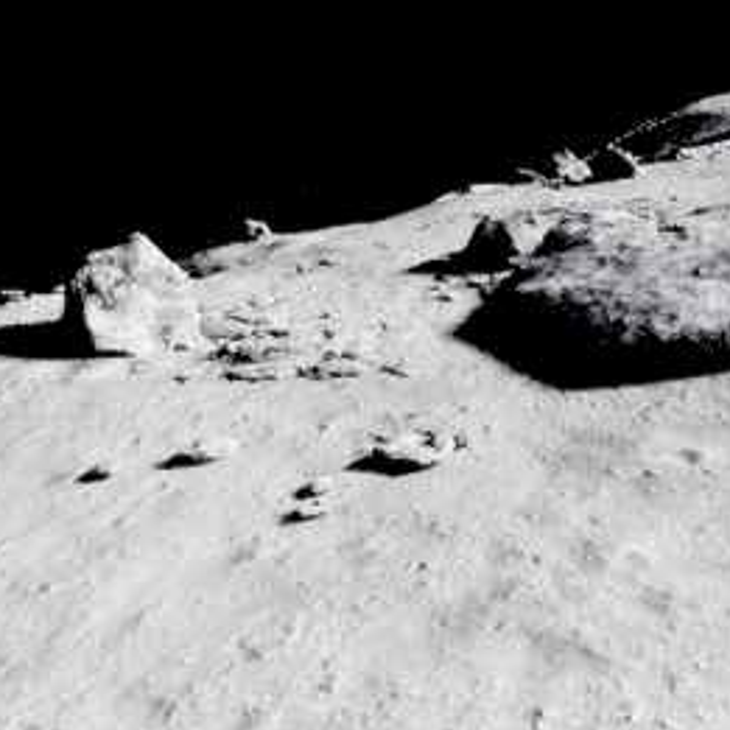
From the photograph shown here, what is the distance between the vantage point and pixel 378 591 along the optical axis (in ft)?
34.8

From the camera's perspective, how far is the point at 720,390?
16495 millimetres

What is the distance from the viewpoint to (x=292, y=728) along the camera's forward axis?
819 cm

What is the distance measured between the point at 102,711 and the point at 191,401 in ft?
39.0

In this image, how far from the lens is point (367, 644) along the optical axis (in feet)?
30.7

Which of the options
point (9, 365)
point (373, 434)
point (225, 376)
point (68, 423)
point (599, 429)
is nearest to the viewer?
point (599, 429)

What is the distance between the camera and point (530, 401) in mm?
18190

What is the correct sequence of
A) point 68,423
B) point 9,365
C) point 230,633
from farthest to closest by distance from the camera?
point 9,365
point 68,423
point 230,633

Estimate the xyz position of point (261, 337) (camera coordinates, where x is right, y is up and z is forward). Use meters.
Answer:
(-2.64, 0.77, 25.53)

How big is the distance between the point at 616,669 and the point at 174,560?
711 centimetres

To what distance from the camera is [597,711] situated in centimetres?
709

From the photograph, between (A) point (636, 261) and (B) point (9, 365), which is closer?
(A) point (636, 261)

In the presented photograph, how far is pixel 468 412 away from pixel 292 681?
31.4ft

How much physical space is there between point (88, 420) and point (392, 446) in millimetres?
7789

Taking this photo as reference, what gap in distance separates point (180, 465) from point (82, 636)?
5.76 meters

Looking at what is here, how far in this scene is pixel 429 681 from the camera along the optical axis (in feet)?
27.2

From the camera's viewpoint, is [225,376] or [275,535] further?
[225,376]

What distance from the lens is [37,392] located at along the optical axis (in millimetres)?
22690

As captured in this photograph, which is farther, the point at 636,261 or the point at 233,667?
the point at 636,261

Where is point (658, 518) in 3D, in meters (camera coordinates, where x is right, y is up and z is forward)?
(3.72, -1.95, 10.86)

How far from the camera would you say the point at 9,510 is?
625 inches

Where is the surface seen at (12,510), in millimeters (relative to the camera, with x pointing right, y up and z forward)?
(-5530, -2348, 15854)

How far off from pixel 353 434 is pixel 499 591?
25.4 ft
